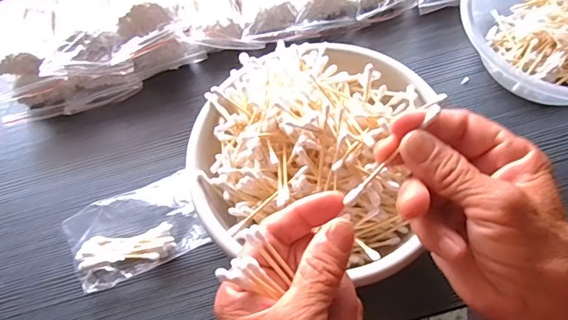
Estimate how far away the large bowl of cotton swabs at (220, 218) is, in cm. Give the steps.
Edge pixels: (206, 101), (431, 101)
Real size ≈ 16.8 cm
Size in the image = 431 - 206 = 225 px
Focal length ≈ 460 px
Distance from the camera = focal length · real size / size in the image = 460 · 16.8 / 225 = 34.3 cm
